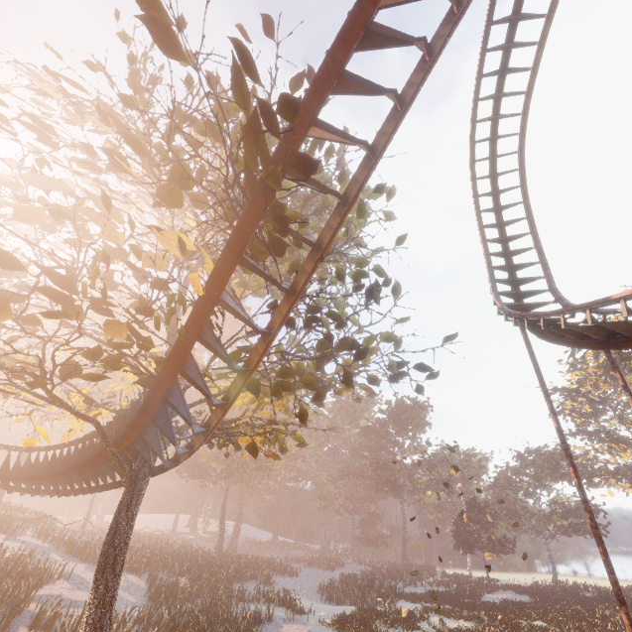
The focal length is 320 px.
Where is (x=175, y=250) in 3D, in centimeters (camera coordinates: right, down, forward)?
(-227, -105, 511)

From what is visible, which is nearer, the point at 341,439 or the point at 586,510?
the point at 586,510

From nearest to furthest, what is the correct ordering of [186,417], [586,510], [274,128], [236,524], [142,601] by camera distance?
[274,128] < [186,417] < [586,510] < [142,601] < [236,524]

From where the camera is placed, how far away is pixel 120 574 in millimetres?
7372

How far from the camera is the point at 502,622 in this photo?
22.6 meters

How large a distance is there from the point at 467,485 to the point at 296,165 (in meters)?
72.1

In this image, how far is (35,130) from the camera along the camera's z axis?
6.61 metres

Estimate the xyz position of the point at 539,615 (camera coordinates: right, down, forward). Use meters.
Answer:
(17.39, 23.34, 24.67)

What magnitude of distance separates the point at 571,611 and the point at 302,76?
1730 inches

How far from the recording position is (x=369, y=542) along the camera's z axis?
179 ft

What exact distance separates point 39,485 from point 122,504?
38.7ft

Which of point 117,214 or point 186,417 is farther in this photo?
point 186,417

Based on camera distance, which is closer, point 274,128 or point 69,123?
point 274,128

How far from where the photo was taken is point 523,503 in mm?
52592

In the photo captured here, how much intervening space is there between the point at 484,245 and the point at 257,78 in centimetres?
1421

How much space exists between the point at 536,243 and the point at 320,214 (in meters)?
9.98

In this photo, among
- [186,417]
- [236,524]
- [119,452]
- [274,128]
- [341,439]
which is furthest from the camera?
[341,439]

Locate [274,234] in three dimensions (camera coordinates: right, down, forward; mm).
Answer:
(-845, -1648, 6433)

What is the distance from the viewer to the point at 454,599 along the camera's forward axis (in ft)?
96.3

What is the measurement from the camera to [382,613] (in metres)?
24.5

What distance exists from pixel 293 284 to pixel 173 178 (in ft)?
9.96

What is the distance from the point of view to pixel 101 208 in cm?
552

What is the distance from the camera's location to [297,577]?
129 feet
